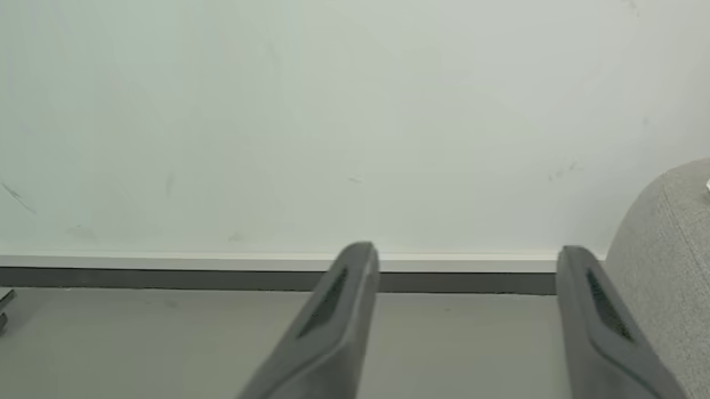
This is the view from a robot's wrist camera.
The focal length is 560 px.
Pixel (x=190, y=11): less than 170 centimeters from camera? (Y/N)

Y

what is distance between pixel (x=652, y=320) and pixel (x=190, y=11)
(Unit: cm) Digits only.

65.4

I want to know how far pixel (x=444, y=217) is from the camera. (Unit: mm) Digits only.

797

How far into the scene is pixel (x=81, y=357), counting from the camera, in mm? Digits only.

883

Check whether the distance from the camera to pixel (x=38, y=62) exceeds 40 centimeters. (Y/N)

Y

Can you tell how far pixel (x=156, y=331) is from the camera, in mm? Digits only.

908

